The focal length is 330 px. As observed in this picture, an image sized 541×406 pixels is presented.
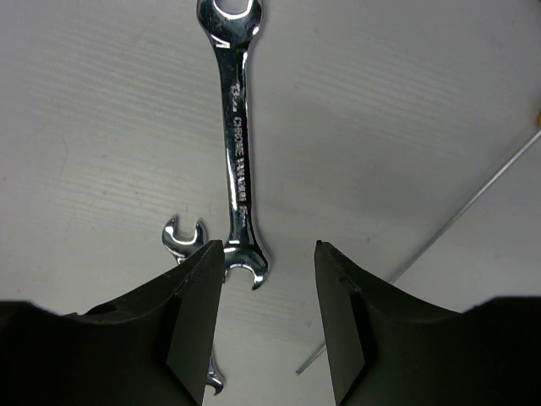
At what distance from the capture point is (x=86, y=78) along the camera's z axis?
0.155 m

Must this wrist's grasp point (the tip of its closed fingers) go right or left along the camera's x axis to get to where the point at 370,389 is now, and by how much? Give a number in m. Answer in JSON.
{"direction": "right", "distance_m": 0.022}

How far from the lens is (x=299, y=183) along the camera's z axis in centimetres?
17.2

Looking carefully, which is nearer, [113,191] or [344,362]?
[344,362]

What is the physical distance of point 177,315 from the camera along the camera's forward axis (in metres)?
0.080

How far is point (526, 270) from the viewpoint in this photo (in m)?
0.189

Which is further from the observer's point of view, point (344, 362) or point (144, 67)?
point (144, 67)

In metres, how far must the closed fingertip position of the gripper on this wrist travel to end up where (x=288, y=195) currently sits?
0.037

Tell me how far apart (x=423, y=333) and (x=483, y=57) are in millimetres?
152

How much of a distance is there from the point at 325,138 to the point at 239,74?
50mm

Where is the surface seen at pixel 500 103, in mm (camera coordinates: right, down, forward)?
(109, -46, 154)

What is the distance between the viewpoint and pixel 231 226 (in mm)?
181

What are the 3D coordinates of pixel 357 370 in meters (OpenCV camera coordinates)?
(0.020, 0.038, 0.074)

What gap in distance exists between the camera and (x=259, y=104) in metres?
0.157

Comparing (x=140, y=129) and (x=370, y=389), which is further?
(x=140, y=129)

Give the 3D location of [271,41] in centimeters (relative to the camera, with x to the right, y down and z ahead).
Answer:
(0.2, -7.1, 14.7)

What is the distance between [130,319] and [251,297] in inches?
5.67

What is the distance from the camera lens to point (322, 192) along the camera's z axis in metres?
0.174

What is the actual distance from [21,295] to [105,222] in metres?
0.081

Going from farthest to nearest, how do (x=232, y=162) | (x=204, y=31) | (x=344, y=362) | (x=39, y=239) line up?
1. (x=39, y=239)
2. (x=232, y=162)
3. (x=204, y=31)
4. (x=344, y=362)

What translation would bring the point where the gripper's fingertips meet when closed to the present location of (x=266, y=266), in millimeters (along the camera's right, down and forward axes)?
(-1, 16, 40)

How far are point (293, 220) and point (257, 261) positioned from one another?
3.2 centimetres

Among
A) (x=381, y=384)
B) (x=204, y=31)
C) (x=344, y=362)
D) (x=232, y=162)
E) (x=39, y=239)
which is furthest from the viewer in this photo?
(x=39, y=239)

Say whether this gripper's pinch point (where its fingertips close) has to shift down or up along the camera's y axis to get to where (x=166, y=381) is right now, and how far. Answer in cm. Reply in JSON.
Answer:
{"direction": "down", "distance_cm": 1.9}

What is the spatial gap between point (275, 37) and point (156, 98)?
2.44 inches

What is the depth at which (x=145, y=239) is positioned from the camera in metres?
0.187

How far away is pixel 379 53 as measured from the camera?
0.148m
